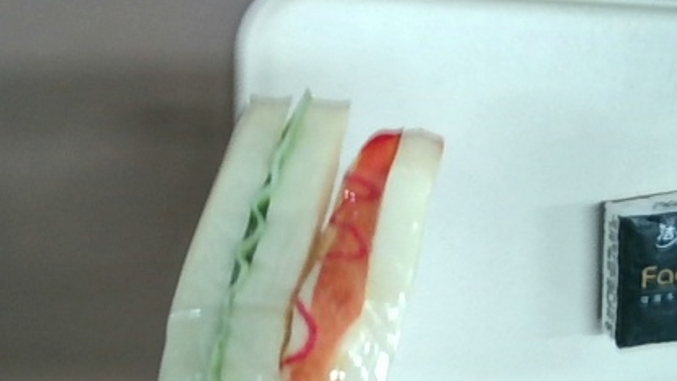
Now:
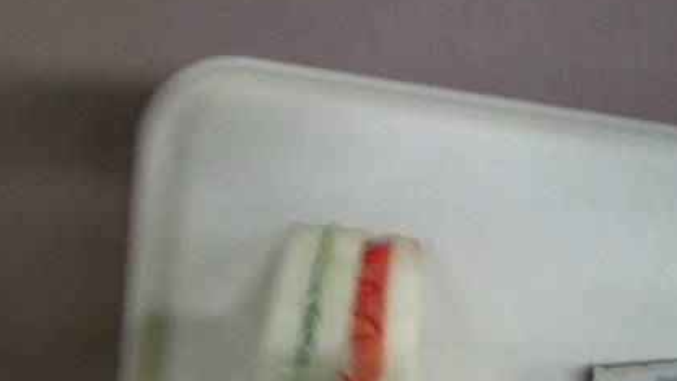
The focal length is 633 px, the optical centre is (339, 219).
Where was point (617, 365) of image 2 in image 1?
[624, 199]
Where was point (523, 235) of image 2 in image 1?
[540, 99]
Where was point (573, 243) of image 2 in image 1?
[581, 102]
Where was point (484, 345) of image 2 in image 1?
[516, 192]
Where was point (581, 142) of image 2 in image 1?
[582, 18]
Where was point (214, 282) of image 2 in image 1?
hidden
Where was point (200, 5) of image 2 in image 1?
out of view
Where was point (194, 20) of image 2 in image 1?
out of view
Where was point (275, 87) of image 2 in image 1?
out of view
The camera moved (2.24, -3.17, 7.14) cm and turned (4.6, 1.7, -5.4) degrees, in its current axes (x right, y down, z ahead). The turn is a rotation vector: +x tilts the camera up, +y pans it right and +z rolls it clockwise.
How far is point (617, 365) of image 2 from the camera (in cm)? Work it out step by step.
In image 1: (624, 199)
Lens distortion: small
With the camera's turn undone = (624, 199) rotated by (-4.6, -1.7, 5.4) degrees = (601, 275)
Parallax in y = 275 - 365 = -90 px
Pixels from centre = 275 - 219 = 56 px
Depth = (focal length × move down - pixels from centre × move ahead) / parallax = (633 × (-3.17) - 56 × 7.14) / (-90) = (-2006.61 - 399.84) / (-90) = -2406.45 / (-90) = 26.7 cm
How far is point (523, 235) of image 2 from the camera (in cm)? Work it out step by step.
In image 1: (540, 99)
Lens distortion: small
With the camera's turn undone = (540, 99) rotated by (-4.6, -1.7, 5.4) degrees = (525, 170)
Parallax in y = 170 - 235 = -65 px
Pixels from centre = 170 - 219 = -49 px
Depth = (focal length × move down - pixels from centre × move ahead) / parallax = (633 × (-3.17) - (-49) × 7.14) / (-65) = (-2006.61 - (-349.86)) / (-65) = -1656.75 / (-65) = 25.5 cm
